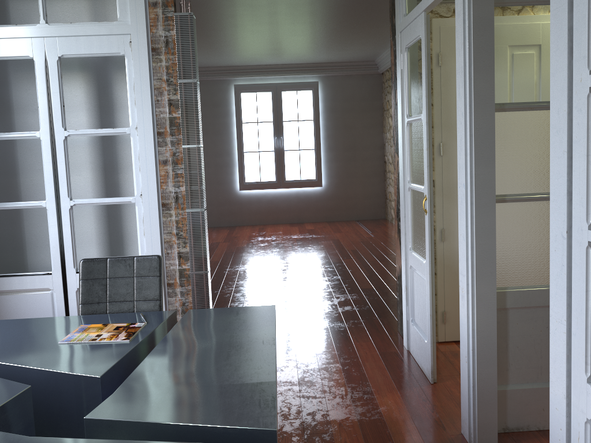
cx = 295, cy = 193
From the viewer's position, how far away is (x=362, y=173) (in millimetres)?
9855

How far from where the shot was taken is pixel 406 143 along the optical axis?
3.39m

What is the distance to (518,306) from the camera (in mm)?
2474

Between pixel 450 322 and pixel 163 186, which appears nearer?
pixel 163 186

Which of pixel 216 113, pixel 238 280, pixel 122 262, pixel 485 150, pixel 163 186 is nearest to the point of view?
pixel 485 150

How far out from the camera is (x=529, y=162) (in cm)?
243

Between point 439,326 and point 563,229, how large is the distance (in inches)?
90.3

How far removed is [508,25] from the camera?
2370 mm

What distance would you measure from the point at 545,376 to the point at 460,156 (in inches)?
46.7

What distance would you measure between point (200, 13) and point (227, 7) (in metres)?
0.37

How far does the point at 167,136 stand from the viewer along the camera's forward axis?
3.17 m

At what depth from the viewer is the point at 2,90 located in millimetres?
3454

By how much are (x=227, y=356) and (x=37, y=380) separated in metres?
0.72

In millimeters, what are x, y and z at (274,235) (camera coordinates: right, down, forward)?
(-353, 715, 8557)

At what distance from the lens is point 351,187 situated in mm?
9871

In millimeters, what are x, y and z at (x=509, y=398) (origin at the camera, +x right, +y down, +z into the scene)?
(1051, 1013, 2513)

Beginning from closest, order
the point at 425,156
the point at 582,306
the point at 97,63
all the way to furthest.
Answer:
the point at 582,306
the point at 425,156
the point at 97,63

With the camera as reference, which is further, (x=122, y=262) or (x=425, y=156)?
(x=425, y=156)

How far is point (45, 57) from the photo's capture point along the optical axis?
3.10m

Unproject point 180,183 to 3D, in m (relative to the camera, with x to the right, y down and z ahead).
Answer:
(-0.72, -0.06, 3.19)

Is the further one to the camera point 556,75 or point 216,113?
point 216,113

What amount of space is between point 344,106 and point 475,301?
302 inches

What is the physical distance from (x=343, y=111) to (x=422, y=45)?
6849 millimetres
